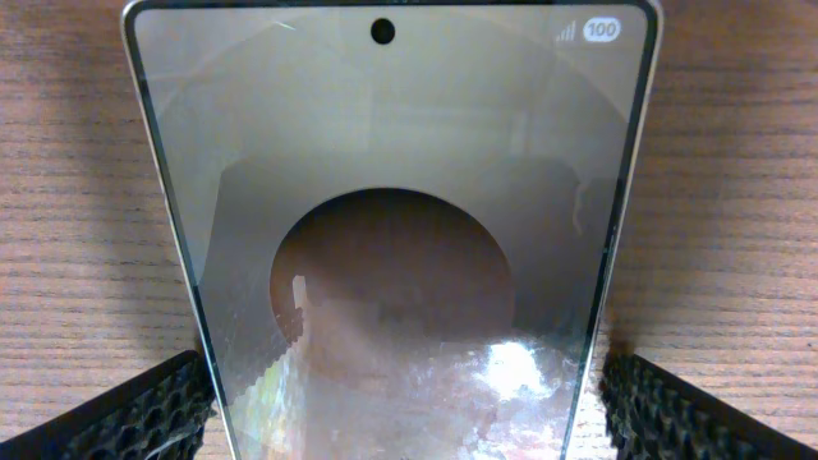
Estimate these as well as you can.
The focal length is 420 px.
1. At what distance from the camera does the phone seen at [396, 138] appear (centimetres)? Tell me briefly.
7 centimetres, roughly.
2. how do i move the hand so it points straight at the phone, left/right and up/down
I need it in centimetres. Reply in plain English.
0 centimetres to the left and 6 centimetres up in the tool frame.
